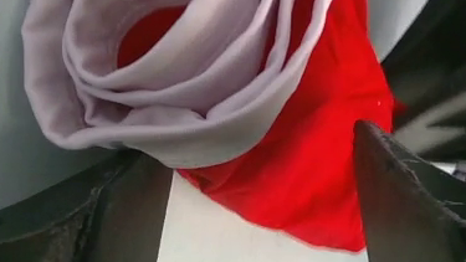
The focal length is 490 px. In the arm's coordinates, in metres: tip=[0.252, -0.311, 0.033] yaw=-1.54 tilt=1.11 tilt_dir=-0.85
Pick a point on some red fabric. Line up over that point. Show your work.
Red fabric: pixel (292, 185)
Where the gripper would land: (259, 134)
Gap right in the image ≈ 0.005 m
Gap up in the image ≈ -0.016 m
Image right, in the arm's axes = (cos(yaw), sin(yaw)) = (cos(-1.54), sin(-1.54)) = (0.031, -1.000)
Image up, in the arm's axes = (-sin(yaw), cos(yaw)) = (1.000, 0.031)
Move = gap right * image right + gap up * image up = 0.005 * (0.031, -1.000) + (-0.016) * (1.000, 0.031) = (-0.016, -0.005) m
New position = tip + move = (0.252, -0.311) + (-0.016, -0.005) = (0.236, -0.316) m
Length of the move = sqrt((-0.016)^2 + (-0.005)^2) = 0.017 m
Lined up already (within 0.02 m)? 0.017 < 0.02, so yes
